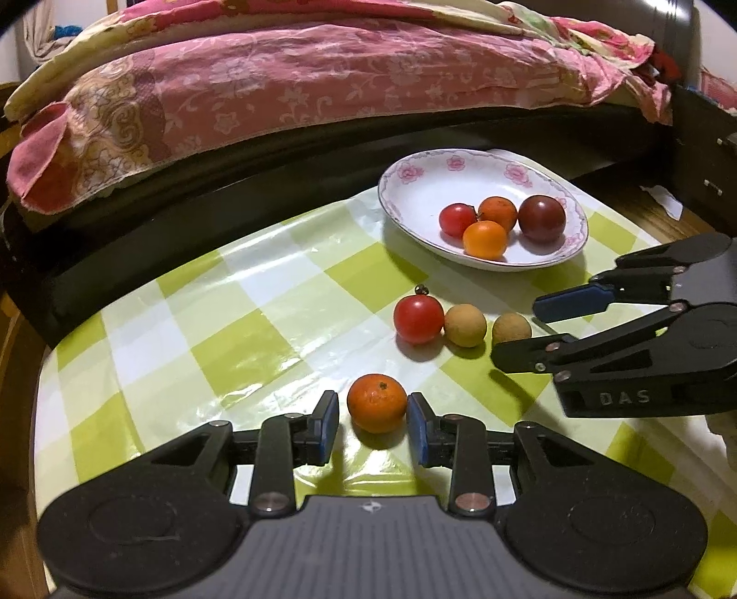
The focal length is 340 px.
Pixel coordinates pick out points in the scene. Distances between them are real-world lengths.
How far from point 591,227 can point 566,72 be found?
1.080 feet

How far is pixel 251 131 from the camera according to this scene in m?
0.24

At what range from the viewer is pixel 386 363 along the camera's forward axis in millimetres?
200

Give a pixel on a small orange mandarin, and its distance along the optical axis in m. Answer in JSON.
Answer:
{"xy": [377, 402], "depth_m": 0.143}

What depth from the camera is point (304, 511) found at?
5.7cm

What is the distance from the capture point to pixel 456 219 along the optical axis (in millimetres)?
251

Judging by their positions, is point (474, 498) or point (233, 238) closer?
point (474, 498)

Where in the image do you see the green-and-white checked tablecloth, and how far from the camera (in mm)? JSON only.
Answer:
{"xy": [221, 323], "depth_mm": 217}

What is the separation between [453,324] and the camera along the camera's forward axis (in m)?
0.20

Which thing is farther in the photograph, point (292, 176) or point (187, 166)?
point (292, 176)

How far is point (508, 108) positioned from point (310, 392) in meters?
0.43

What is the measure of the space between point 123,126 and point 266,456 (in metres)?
0.26

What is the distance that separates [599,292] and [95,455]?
313 millimetres

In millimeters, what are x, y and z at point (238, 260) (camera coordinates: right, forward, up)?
(-102, 251, 46)

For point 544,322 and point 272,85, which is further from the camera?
point 272,85

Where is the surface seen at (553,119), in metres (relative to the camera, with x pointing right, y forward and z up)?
(0.291, 0.419, 0.319)

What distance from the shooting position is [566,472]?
6.3cm

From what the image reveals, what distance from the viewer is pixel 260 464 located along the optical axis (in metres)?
0.07

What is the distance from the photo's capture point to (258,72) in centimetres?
21.2
